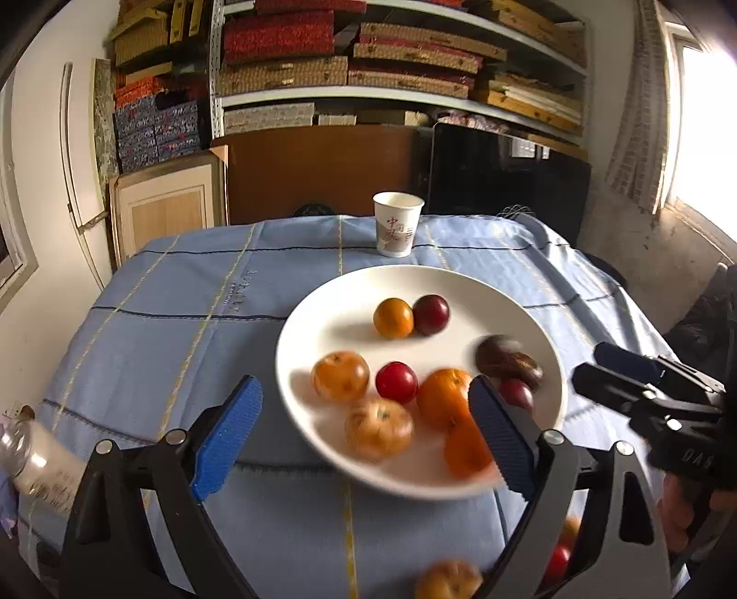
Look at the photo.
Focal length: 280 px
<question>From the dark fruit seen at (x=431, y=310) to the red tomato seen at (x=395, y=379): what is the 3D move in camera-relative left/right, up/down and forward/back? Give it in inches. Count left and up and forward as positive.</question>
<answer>[1.6, -1.8, -2.7]</answer>
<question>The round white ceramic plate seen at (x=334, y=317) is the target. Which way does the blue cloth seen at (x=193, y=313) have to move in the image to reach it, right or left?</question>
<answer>right</answer>
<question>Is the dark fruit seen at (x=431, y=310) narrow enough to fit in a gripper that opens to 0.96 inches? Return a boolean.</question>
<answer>false</answer>
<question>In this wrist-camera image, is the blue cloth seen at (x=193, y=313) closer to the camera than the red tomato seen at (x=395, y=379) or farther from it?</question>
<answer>farther</answer>
